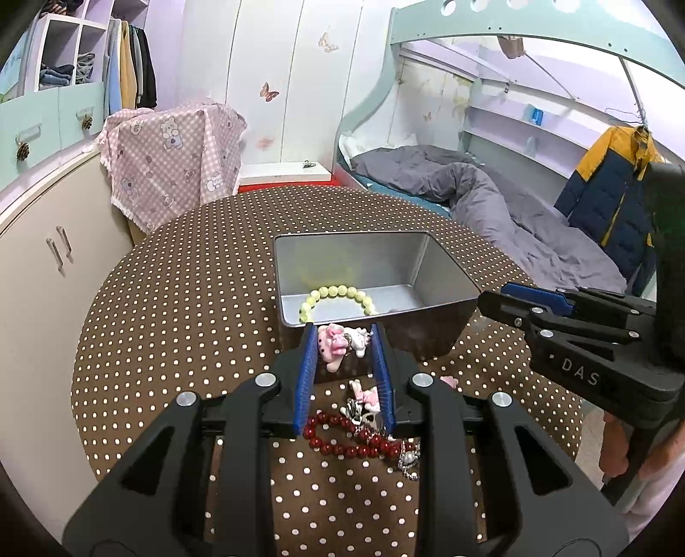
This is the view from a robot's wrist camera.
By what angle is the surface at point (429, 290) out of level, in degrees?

88°

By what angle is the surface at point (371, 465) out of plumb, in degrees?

90°

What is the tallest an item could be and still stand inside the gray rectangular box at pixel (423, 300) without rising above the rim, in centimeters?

6.1 centimetres

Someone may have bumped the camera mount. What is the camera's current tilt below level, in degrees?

40°

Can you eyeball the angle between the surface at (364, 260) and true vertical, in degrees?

2°

